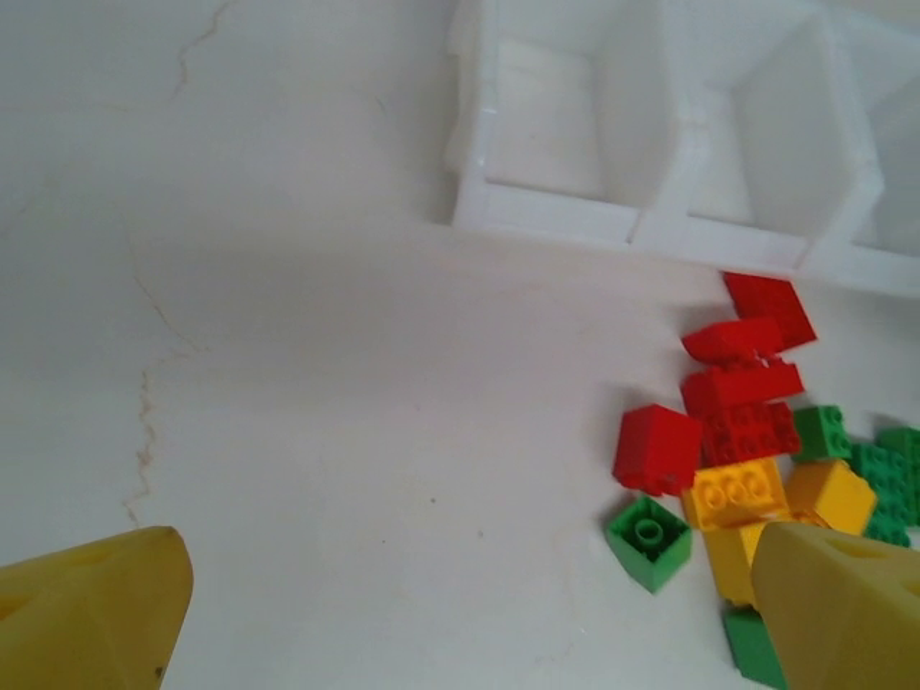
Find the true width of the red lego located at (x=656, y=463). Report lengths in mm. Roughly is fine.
42
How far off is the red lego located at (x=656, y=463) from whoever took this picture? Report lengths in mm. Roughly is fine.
290
